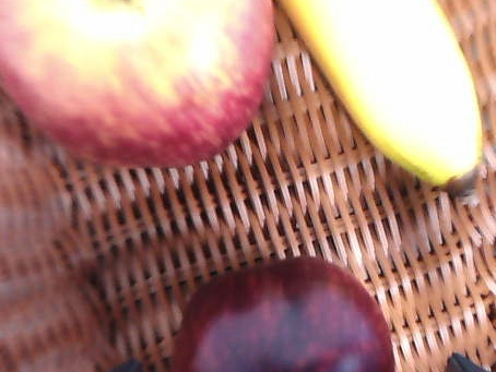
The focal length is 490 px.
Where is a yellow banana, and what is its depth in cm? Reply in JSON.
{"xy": [386, 76], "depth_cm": 13.9}
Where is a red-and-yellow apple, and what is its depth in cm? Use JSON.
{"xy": [125, 66], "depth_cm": 10.7}
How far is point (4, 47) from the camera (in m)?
0.11
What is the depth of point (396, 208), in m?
0.18
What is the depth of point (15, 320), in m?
0.14
